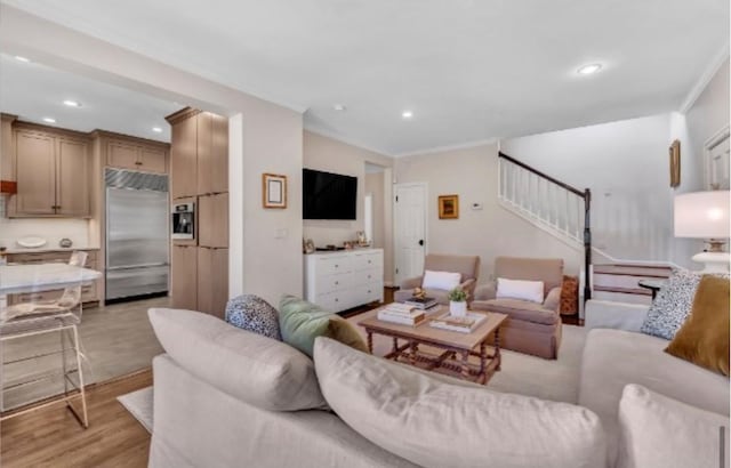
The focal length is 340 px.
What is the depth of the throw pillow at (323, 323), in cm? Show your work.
Edges: (278, 307), (368, 352)
Actual span ≈ 39.6 cm
Span in pixels = sqrt((368 - 278)^2 + (352 - 307)^2) = 101 px
Depth = focal length * actual span / span in pixels = 340 * 39.6 / 101 = 133.3 cm
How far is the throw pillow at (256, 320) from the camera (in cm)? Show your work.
Edges: (225, 308), (279, 326)
Actual span ≈ 24.2 cm
Span in pixels = sqrt((279 - 225)^2 + (326 - 308)^2) = 57 px
Depth = focal length * actual span / span in pixels = 340 * 24.2 / 57 = 144.4 cm
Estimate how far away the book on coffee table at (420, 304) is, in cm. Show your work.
Edges: (402, 302), (438, 302)
Actual span ≈ 32.2 cm
Span in pixels = 438 - 402 = 36 px
Depth = focal length * actual span / span in pixels = 340 * 32.2 / 36 = 304.1 cm
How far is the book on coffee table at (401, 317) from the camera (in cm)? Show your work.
Edges: (377, 314), (424, 317)
Actual span ≈ 37.1 cm
Span in pixels = sqrt((424 - 377)^2 + (317 - 314)^2) = 47 px
Depth = focal length * actual span / span in pixels = 340 * 37.1 / 47 = 268.4 cm
